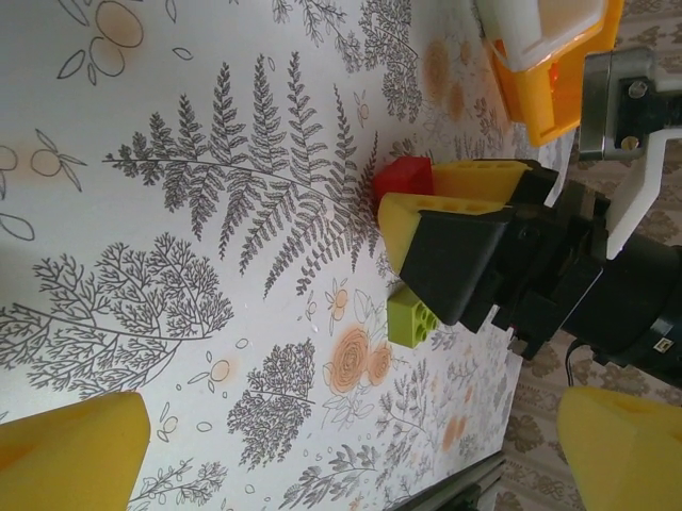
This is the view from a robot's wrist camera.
Tell me the distance between the lime green lego seen at x=410, y=316 and the spot at pixel x=471, y=456. (in centimeters)
Answer: 38.3 cm
the depth at the lime green lego seen at x=410, y=316 in centimeters?
Answer: 26.4 cm
For the spot at pixel x=471, y=456 and the spot at pixel x=74, y=248, which is farther from the camera?
Answer: the spot at pixel x=471, y=456
Quick one: depth of the spot at pixel x=500, y=105 in centimeters?
Answer: 40.1 cm
If I drew a straight line from the spot at pixel x=74, y=248 to the spot at pixel x=487, y=293, how long would it be in centimeters?
Answer: 15.7 cm
